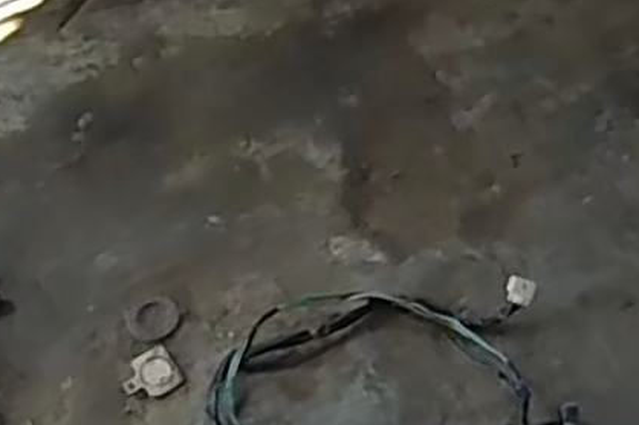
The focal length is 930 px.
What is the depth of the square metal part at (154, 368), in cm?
93.5
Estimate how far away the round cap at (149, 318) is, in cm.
97.5
